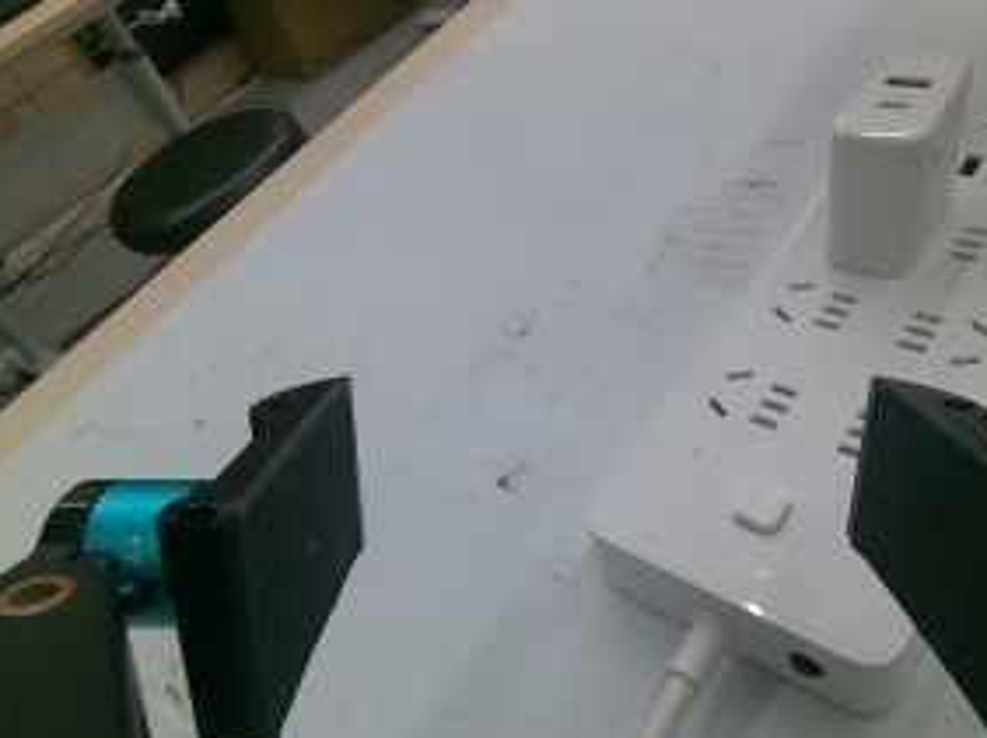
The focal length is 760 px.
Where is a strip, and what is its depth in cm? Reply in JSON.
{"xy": [852, 351], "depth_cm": 22.3}
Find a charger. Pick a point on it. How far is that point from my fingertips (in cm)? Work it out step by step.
Where the fingertips would meet: at (604, 470), depth ≈ 11.4 cm
Charger: at (897, 166), depth ≈ 21.3 cm
Forward = object depth − fingertip depth = 21.3 − 11.4 = 9.9 cm
Right of the fingertips ≈ 9.2 cm
Down from the fingertips ≈ -7.9 cm
Distance = √(forward² + right² + down²) = √(9.9² + 9.2² + (-7.9)²) = 15.7 cm
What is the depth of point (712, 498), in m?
0.203
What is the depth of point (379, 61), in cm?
237.8
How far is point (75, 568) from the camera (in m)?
0.072
